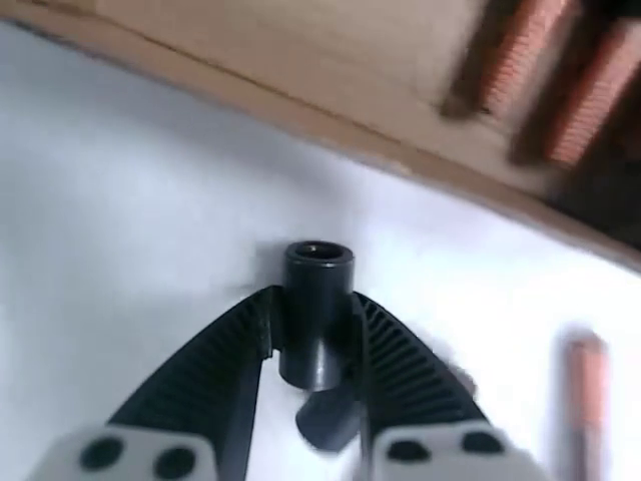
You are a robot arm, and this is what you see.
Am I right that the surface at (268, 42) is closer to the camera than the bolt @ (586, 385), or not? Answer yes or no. yes
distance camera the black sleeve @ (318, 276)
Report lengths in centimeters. It's 11.5 centimeters away.
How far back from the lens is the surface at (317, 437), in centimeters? 13.7 centimeters from the camera.
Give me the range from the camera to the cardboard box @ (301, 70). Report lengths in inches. Around 4.2 inches.
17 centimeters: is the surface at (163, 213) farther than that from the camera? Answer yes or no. no
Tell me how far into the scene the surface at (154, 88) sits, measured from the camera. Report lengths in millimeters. 112 millimeters.
